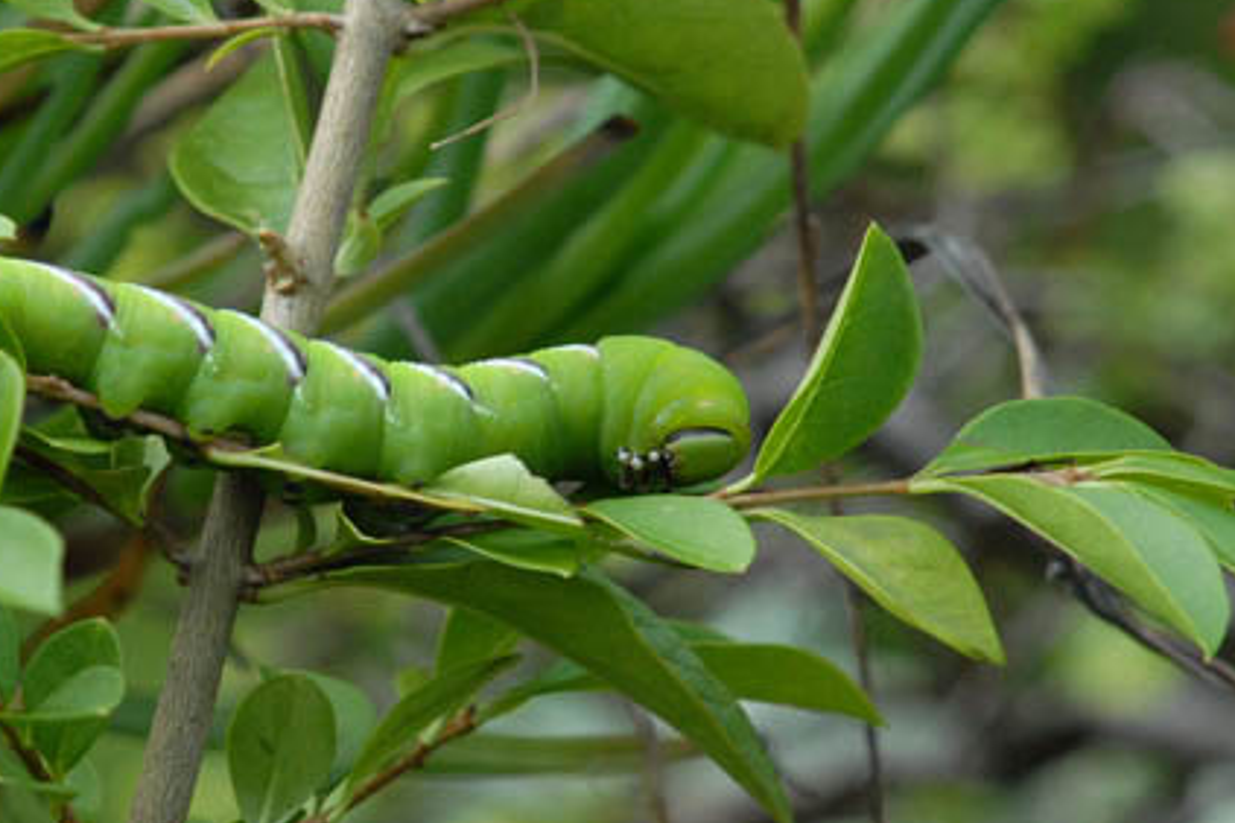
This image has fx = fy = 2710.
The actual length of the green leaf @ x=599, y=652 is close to 0.049 metres.
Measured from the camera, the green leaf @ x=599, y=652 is 0.256 metres away.
